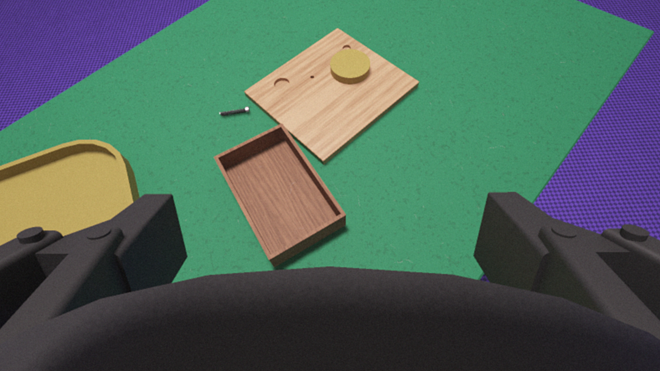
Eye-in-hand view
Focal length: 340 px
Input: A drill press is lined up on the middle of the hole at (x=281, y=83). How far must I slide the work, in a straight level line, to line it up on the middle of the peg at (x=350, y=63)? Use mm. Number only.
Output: 86
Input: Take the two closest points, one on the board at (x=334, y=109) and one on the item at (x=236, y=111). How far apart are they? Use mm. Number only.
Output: 9
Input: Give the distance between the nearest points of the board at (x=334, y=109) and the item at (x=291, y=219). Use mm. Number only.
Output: 5
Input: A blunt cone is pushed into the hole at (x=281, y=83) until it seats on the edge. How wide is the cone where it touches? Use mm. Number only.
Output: 19
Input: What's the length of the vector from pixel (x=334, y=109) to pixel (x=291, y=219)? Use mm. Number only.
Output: 141
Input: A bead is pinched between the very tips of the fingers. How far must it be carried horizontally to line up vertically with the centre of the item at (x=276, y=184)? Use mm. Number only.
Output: 131
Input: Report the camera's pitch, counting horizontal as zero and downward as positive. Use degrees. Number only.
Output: 62
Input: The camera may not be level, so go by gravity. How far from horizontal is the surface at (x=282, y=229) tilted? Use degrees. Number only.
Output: 0
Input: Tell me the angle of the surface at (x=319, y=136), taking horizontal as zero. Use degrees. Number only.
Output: 0
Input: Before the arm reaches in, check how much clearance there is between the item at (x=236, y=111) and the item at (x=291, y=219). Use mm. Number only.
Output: 53
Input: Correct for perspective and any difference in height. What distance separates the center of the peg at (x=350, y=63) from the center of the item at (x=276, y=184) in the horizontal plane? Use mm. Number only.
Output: 185
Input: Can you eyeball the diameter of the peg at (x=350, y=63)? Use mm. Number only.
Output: 48
